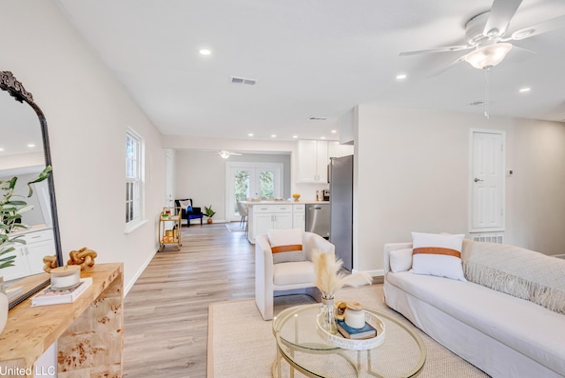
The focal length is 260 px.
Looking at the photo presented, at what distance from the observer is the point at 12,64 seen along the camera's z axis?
1.26 metres

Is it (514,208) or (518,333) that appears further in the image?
(514,208)

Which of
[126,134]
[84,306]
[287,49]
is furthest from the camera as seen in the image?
[126,134]

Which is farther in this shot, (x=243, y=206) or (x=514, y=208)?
(x=243, y=206)

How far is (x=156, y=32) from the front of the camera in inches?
75.1

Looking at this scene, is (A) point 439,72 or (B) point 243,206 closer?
(A) point 439,72

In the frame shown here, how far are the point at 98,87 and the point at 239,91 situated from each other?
4.83 feet

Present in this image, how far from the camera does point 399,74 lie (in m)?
2.72

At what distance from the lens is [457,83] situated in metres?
2.99

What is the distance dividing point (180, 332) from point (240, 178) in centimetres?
692

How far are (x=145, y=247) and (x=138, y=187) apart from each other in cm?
97

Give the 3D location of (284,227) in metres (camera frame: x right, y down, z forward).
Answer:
(0.04, 0.83, 5.63)

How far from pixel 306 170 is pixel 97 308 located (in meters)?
5.13

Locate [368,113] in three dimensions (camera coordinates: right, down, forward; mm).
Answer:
(1243, -1091, 3748)

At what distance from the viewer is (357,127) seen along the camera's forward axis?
12.3 feet

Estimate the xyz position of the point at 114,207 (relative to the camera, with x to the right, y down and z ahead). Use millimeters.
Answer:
(-1741, 187, 2614)

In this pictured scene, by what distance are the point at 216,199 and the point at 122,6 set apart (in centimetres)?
740

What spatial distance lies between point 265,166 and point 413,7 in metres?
7.56

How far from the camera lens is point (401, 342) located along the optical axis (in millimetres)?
1557

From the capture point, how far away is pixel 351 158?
3.93m

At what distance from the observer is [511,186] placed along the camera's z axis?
14.5 ft

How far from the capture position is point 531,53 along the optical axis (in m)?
1.85

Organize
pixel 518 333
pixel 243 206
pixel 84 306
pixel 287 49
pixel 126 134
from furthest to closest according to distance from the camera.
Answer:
1. pixel 243 206
2. pixel 126 134
3. pixel 287 49
4. pixel 518 333
5. pixel 84 306
